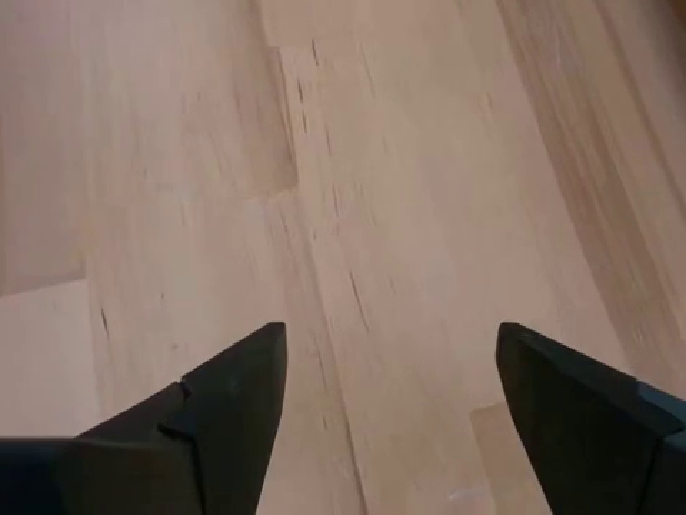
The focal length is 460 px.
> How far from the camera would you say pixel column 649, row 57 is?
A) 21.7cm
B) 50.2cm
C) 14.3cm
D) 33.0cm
A)
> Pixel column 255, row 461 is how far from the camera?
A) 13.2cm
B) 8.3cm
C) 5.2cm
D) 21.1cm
B)
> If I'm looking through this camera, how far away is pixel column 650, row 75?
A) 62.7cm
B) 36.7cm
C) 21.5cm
C)
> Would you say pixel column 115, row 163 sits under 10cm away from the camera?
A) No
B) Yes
A)
